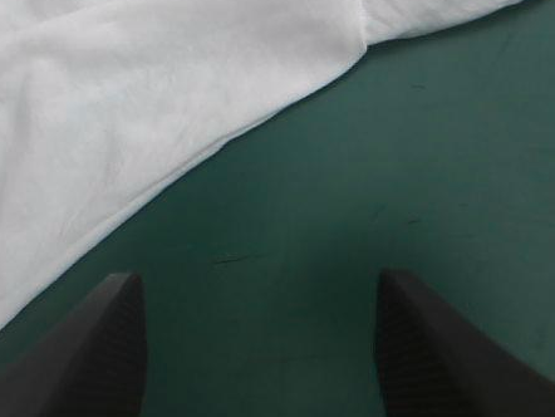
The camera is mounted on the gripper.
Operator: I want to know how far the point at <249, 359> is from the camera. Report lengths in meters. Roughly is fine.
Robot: About 0.26 meters from the camera.
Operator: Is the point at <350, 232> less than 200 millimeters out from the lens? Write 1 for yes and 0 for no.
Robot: 0
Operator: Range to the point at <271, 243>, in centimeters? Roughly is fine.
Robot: 27 centimeters, roughly.
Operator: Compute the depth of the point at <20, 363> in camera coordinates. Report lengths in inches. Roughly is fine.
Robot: It's about 3 inches away.
